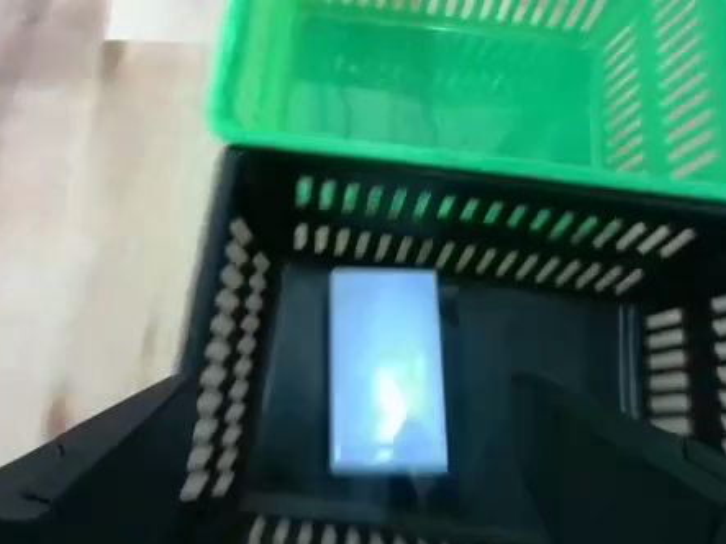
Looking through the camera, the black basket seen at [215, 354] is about 6 inches away.
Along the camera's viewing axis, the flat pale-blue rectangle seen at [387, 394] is 6 inches out.
